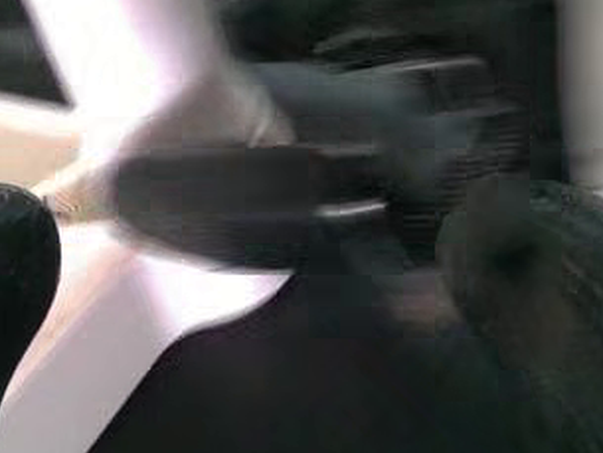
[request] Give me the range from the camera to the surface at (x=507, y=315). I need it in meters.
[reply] 0.090 meters
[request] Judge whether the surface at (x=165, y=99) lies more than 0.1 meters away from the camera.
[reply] yes
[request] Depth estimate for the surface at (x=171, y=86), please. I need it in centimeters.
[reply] 14.7 centimeters
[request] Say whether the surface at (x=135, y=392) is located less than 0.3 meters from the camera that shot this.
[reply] yes
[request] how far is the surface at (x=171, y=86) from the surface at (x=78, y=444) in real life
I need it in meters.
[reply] 0.087 meters
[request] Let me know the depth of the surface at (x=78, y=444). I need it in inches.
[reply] 7.1 inches
